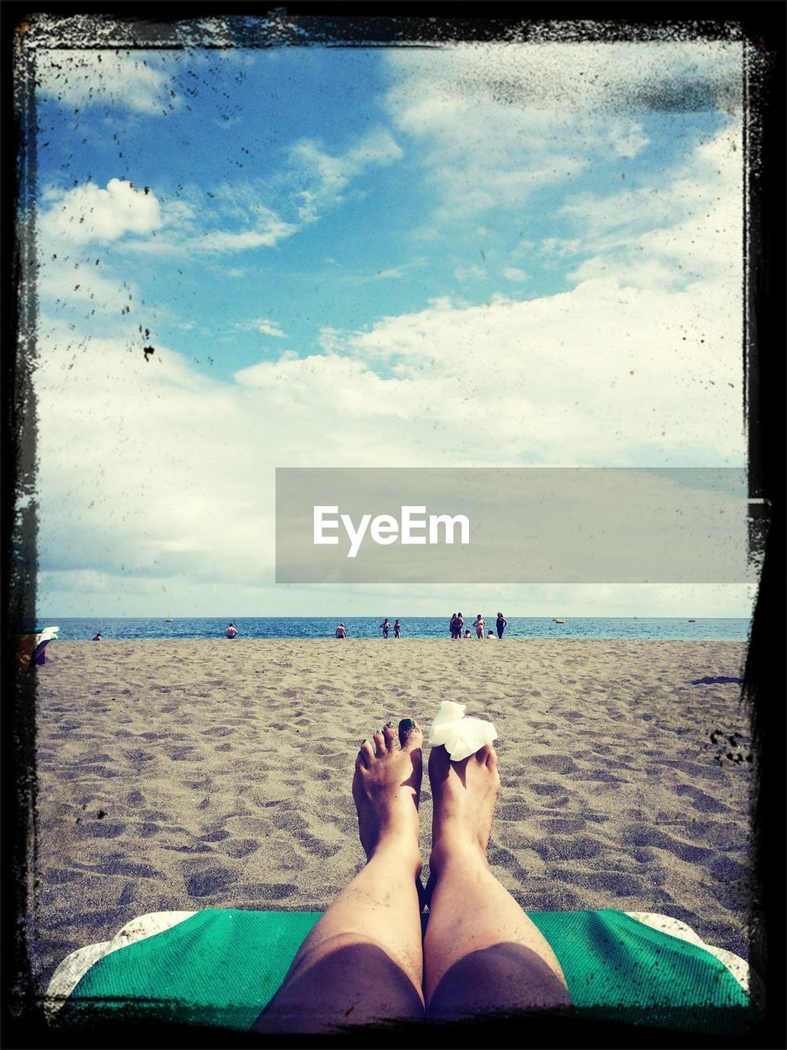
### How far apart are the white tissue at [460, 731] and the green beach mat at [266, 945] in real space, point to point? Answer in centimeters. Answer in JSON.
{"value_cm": 34.6}

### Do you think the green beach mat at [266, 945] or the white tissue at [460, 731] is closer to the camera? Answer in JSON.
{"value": "green beach mat"}

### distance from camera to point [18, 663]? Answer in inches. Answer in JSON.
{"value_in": 25.2}

